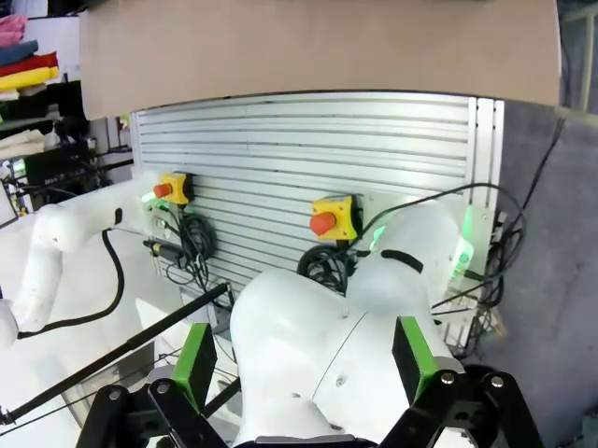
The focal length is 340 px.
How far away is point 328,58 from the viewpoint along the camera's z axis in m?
0.45

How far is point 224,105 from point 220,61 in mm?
210

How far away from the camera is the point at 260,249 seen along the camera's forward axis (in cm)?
85.6

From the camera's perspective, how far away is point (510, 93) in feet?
1.11

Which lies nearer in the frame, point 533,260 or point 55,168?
point 533,260

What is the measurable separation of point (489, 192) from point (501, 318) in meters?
1.09

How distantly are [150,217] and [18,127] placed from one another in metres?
1.32

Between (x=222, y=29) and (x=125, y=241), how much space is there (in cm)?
163.1

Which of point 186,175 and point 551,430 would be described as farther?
point 551,430

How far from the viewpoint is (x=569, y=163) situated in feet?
3.19

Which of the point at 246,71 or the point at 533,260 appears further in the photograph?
the point at 533,260

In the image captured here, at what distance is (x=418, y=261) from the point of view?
42.4 centimetres

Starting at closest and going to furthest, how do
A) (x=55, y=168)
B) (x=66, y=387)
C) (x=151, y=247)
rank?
1. (x=66, y=387)
2. (x=151, y=247)
3. (x=55, y=168)

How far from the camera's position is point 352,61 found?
43.5cm

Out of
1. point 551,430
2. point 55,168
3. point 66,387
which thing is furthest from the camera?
point 55,168

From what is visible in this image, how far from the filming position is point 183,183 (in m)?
0.88

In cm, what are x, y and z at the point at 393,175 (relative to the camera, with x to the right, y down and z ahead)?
(17.1, -10.0, 60.2)

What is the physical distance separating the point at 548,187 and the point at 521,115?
29.1 cm

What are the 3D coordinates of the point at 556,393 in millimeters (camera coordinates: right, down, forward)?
(1299, 828, 1227)

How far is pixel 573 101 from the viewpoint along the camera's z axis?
870 millimetres

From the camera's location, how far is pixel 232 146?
78.8 cm

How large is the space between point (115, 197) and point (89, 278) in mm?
1037

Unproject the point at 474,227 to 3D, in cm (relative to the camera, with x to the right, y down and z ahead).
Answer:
(29.9, -0.6, 53.5)
